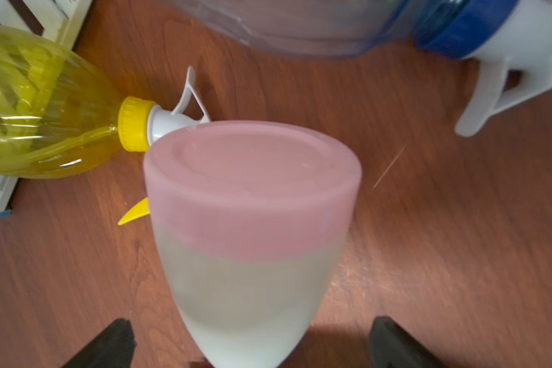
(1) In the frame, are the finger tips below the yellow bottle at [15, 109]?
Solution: yes
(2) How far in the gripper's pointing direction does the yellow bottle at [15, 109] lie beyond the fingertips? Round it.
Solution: 3 in
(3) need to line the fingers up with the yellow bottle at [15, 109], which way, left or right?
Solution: left
